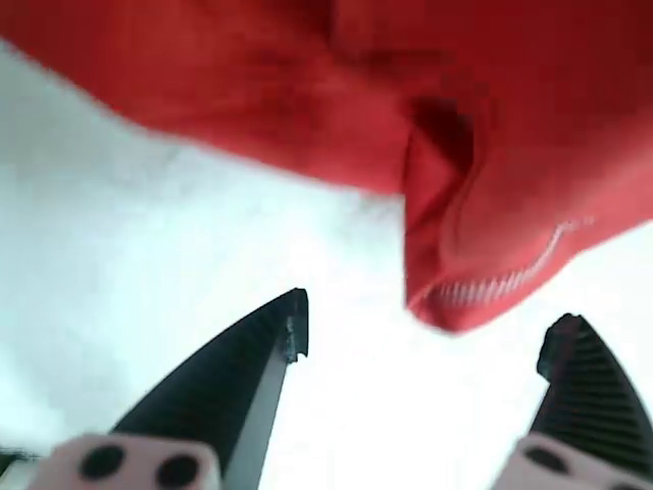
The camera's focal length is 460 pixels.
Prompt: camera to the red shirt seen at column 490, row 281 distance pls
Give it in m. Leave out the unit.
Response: 0.154

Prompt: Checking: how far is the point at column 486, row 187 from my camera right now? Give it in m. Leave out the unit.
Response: 0.142

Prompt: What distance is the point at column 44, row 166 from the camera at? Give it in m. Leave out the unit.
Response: 0.154

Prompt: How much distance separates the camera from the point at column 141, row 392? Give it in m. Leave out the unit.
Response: 0.207

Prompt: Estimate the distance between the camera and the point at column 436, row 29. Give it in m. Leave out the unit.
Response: 0.128

